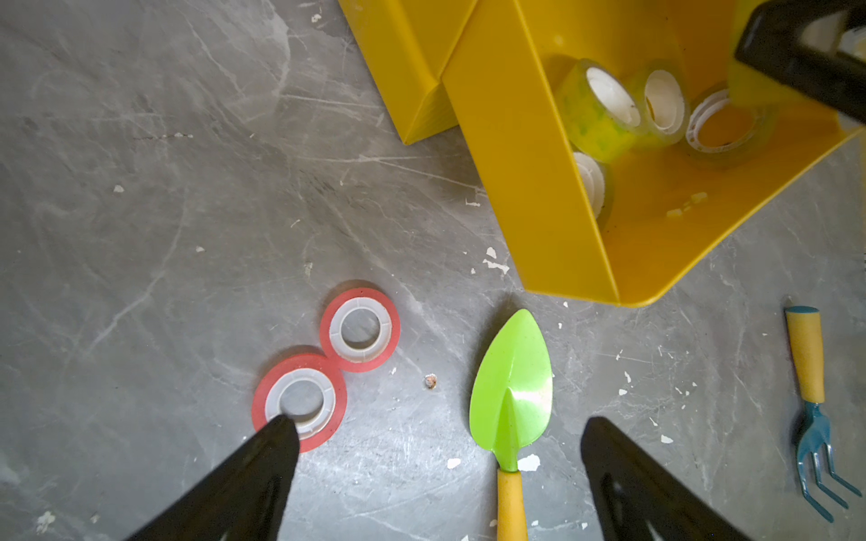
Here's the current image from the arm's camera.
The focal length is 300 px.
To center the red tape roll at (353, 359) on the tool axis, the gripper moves 5.4 centimeters to the left and 5.6 centimeters down.
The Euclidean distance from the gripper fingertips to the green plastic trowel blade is 16.3 centimeters.
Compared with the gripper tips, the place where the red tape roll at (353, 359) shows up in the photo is higher.
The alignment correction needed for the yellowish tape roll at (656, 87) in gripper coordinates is 13.4 centimeters to the right and 9.4 centimeters up.
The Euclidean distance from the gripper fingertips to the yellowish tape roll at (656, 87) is 21.9 centimeters.
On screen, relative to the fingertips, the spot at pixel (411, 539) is lower.
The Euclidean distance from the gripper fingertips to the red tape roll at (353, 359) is 11.8 centimeters.
